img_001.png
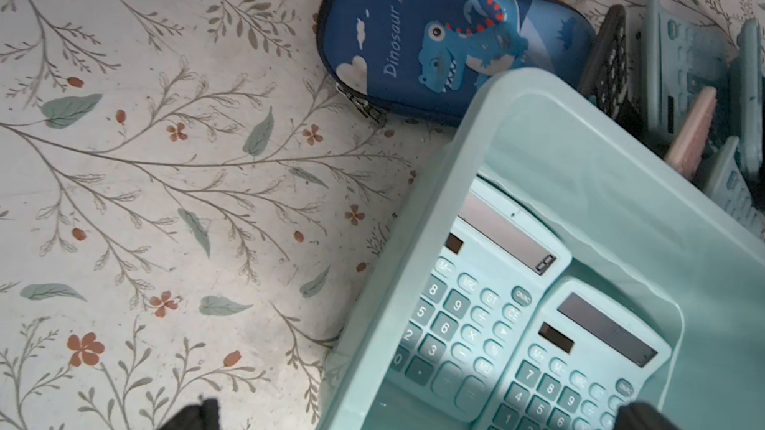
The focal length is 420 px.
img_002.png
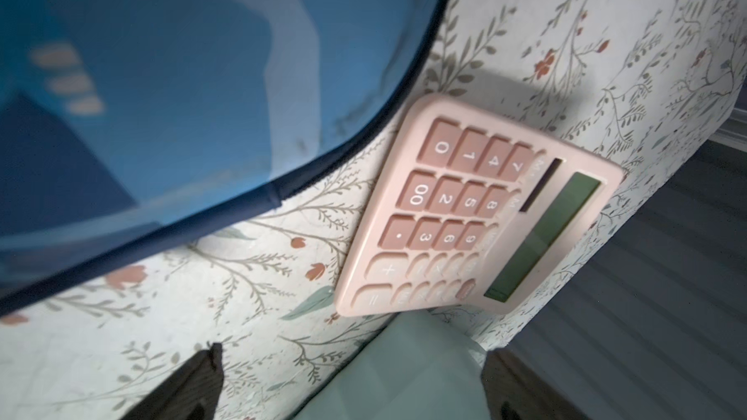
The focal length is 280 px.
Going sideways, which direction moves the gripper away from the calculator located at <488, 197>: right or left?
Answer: Left.
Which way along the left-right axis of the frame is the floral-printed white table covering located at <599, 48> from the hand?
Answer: Right.
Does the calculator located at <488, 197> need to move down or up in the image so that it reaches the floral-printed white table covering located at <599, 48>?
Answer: Up.
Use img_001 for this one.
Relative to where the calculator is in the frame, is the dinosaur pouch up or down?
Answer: Up.
